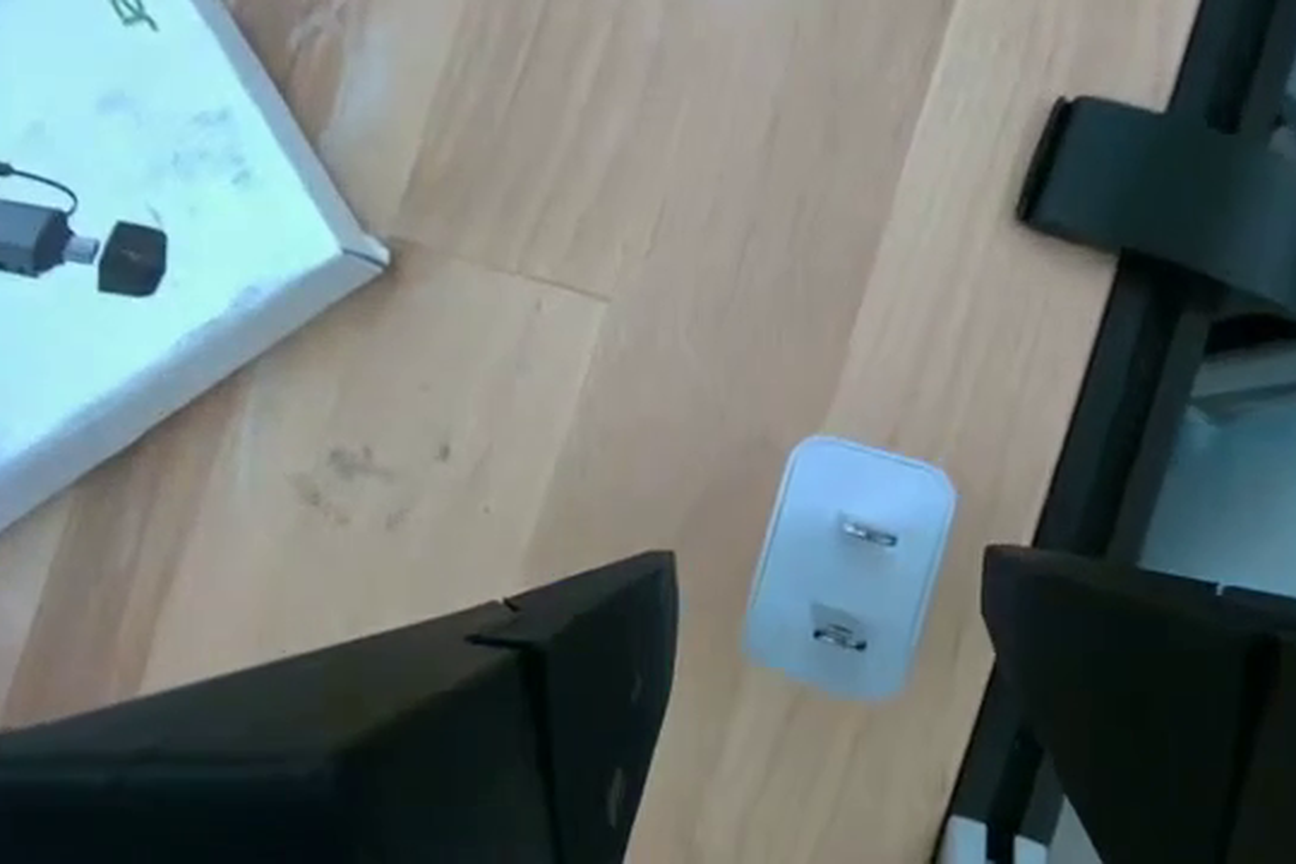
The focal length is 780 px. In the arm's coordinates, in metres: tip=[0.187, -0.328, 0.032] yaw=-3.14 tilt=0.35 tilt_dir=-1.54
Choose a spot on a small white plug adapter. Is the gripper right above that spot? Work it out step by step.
Small white plug adapter: at (848, 570)
Spot straight below the gripper: (825, 575)
Gap right in the image ≈ 0.003 m
Gap up in the image ≈ 0.002 m
Image right, in the arm's axes = (cos(yaw), sin(yaw)) = (cos(-3.14), sin(-3.14)) = (-1.000, -0.002)
Image up, in the arm's axes = (-sin(yaw), cos(yaw)) = (0.002, -1.000)
Move = gap right × image right + gap up × image up = 0.003 × (-1.000, -0.002) + 0.002 × (0.002, -1.000) = (-0.003, -0.002) m
New position = tip + move = (0.187, -0.328) + (-0.003, -0.002) = (0.184, -0.330) m
Length of the move = √((-0.003)² + (-0.002)²) = 0.004 m
Lined up (within 0.02 m)? 0.004 < 0.02, so yes
